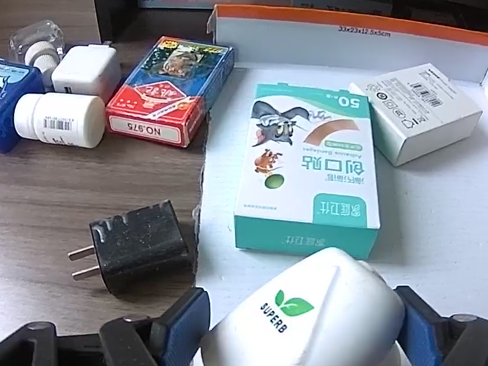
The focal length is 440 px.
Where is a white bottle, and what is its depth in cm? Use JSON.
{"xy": [61, 121], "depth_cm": 23.4}
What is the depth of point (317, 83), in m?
0.316
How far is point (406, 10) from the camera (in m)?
0.393
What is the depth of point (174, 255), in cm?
20.2
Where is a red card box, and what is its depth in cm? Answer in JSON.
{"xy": [170, 94], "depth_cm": 26.8}
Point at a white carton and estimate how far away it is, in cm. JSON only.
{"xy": [421, 114], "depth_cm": 26.8}
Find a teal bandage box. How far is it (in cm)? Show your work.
Location: (308, 170)
Endpoints: (243, 164), (376, 177)
Span in pixels = sqrt((376 - 243)^2 + (177 - 164)^2) = 134 px
True span: about 6.8 cm
Depth = focal length * true span / span in pixels = 440 * 6.8 / 134 = 22.3 cm
